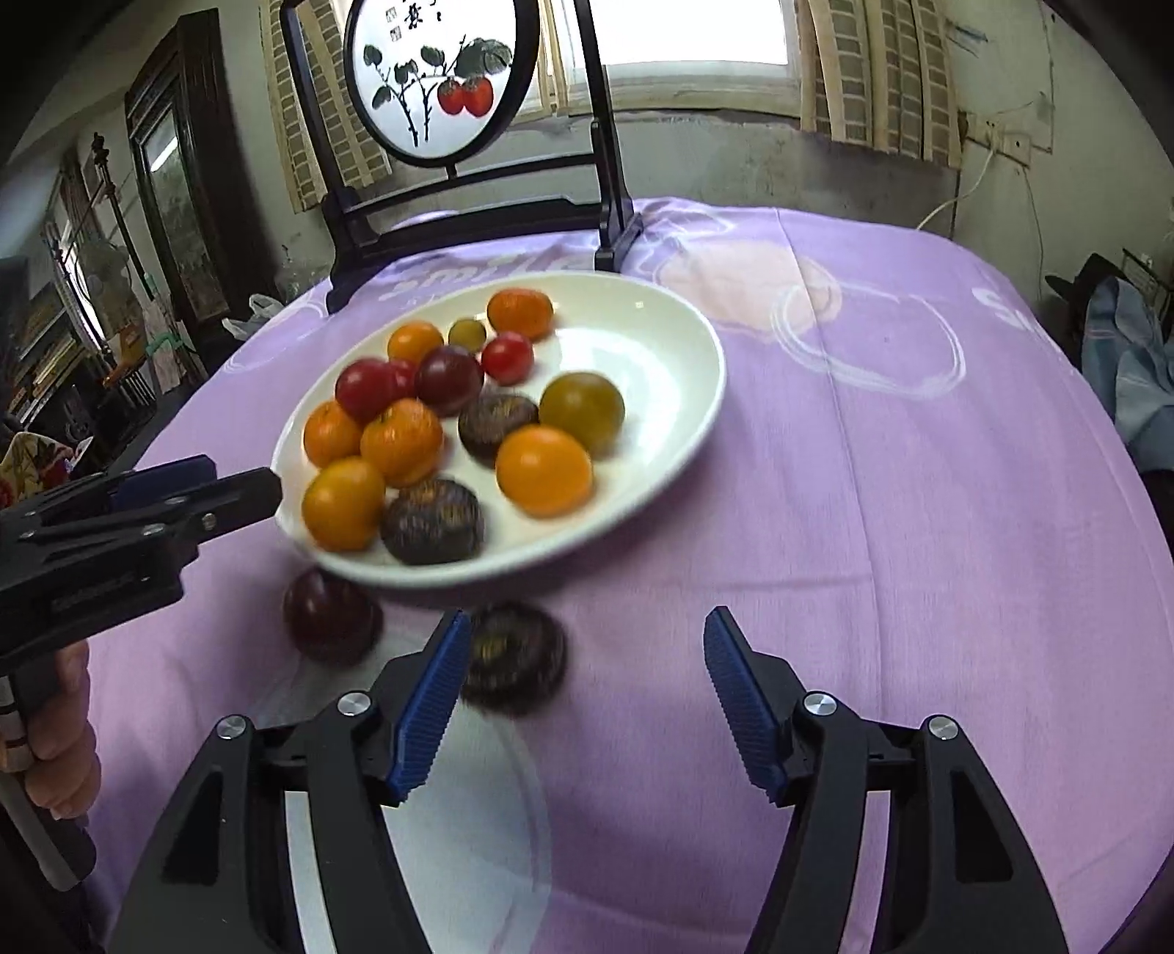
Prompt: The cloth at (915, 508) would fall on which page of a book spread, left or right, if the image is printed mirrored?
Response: Left

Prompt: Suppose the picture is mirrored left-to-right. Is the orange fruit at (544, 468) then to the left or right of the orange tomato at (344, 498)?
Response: Left

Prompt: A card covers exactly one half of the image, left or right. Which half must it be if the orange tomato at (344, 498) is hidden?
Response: Left

